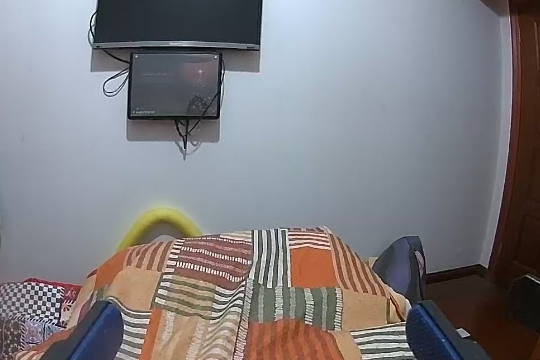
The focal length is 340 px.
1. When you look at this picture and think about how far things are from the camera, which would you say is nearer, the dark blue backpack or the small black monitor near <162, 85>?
The small black monitor is closer.
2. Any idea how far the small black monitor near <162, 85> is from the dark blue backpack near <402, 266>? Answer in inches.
Close to 55.3 inches.
